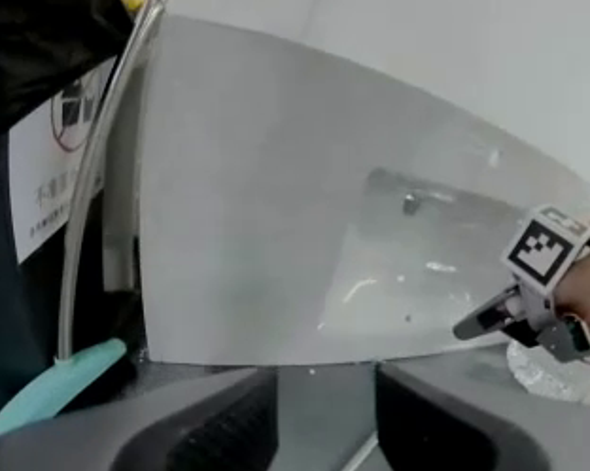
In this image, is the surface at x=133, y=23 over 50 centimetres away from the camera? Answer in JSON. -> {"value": false}
